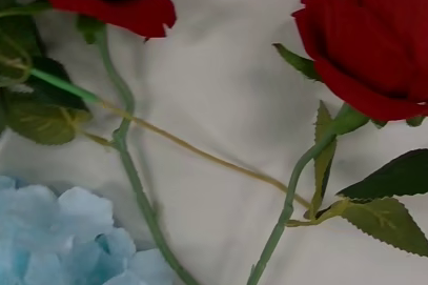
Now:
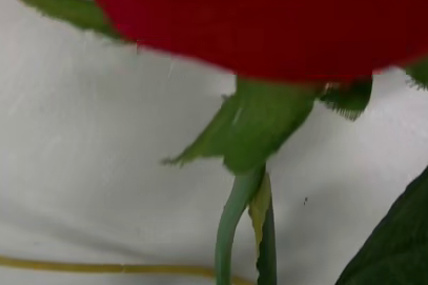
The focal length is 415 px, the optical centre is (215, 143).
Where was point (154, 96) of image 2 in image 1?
[288, 90]
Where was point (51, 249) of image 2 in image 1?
[202, 149]
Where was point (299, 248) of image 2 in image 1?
[329, 185]
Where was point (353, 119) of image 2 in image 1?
[378, 129]
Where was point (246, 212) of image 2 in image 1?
[310, 159]
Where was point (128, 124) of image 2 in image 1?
[270, 99]
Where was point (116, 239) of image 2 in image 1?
[238, 153]
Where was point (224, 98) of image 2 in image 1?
[321, 101]
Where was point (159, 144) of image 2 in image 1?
[281, 113]
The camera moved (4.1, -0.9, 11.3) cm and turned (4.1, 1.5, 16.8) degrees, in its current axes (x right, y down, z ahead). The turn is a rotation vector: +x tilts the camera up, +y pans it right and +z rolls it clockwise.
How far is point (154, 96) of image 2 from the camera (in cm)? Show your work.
In image 1: (288, 90)
Lens distortion: small
Without the rotation = (288, 90) rotated by (-4.1, -1.5, -16.8) degrees = (263, 103)
Shift in x = 263 - 154 = 109 px
Pixels from centre = 263 - 215 = 48 px
Depth = (focal length * move right - pixels from centre * move ahead) / shift = (415 * 4.1 - 48 * 11.3) / 109 = (1701.5 - 542.4) / 109 = 1159.1 / 109 = 10.6 cm
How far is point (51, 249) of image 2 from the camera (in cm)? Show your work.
In image 1: (202, 149)
Lens distortion: small
Without the rotation = (202, 149) rotated by (-4.1, -1.5, -16.8) degrees = (198, 183)
Shift in x = 198 - 51 = 147 px
Pixels from centre = 198 - 215 = -17 px
Depth = (focal length * move right - pixels from centre * move ahead) / shift = (415 * 4.1 - (-17) * 11.3) / 147 = (1701.5 - (-192.1)) / 147 = 1893.6 / 147 = 12.9 cm
